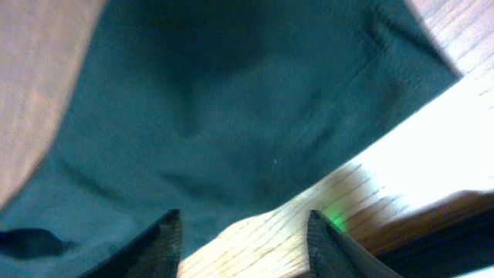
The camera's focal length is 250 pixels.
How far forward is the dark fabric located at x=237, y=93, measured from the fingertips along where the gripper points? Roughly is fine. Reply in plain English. The approach depth from the fingertips to the dark fabric located at x=237, y=93 is about 5 cm.
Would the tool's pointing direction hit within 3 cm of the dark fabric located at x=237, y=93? No.
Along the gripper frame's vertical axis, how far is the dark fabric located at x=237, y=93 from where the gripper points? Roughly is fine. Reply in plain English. For the arm to point straight at the dark fabric located at x=237, y=93, its up/down shift in gripper coordinates is 4 cm up.
